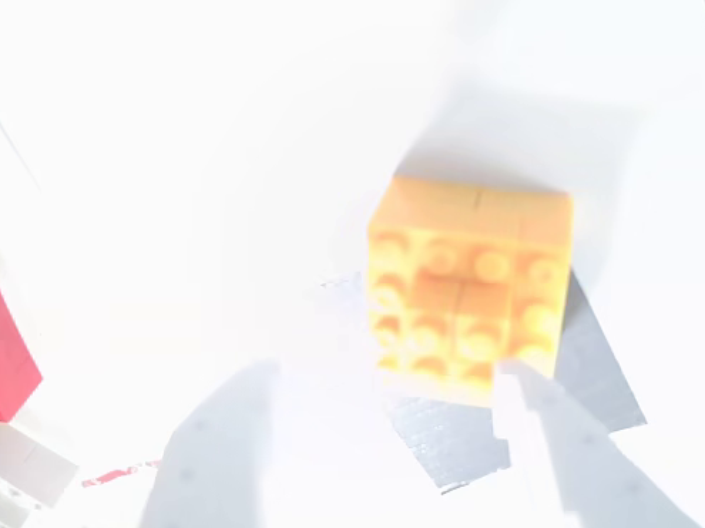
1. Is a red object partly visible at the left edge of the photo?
Yes, it is.
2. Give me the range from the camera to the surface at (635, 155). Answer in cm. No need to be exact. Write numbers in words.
Thirteen centimetres.
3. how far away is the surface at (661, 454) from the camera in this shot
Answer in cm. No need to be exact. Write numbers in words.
Sixteen centimetres.
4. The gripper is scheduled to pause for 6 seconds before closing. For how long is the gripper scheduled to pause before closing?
6 seconds
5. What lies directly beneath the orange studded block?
A flat grey patch
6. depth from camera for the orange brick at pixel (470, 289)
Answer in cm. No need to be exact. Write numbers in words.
Twelve centimetres.
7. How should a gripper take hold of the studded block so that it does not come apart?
Gently, by opposite flat sides
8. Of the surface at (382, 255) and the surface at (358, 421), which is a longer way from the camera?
The surface at (358, 421).
